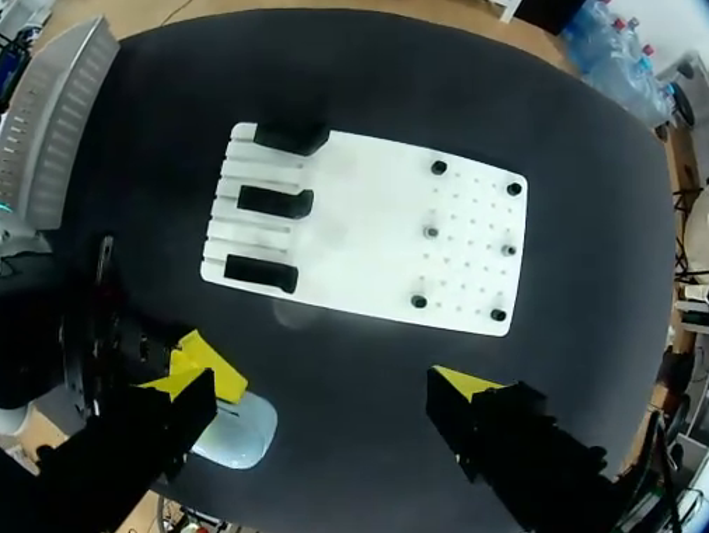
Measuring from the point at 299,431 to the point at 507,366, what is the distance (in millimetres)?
218

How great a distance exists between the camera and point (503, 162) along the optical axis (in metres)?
0.257

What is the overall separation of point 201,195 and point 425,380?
0.279 meters

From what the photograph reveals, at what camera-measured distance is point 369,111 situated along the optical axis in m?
0.257

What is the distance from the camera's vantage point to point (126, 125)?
0.254 m

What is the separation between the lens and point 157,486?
25.4 centimetres

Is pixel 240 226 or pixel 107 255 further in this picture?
pixel 240 226

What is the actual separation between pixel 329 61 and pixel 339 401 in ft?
1.127

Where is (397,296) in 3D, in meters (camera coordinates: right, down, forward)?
(0.037, 0.026, 0.253)

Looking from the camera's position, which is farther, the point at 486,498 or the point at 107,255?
the point at 486,498

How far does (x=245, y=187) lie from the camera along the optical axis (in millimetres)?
225

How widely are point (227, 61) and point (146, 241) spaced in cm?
22.4

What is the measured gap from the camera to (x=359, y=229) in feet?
0.827

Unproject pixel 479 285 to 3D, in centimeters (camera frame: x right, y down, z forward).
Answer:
(11.4, 1.7, 25.3)

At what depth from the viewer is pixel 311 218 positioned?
251 mm

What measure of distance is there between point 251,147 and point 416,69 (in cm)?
19.0

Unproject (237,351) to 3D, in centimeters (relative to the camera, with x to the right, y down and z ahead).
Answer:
(-11.0, 8.1, 25.7)

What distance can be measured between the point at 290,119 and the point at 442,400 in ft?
0.871

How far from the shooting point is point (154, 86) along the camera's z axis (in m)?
0.255

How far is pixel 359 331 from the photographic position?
0.844 feet
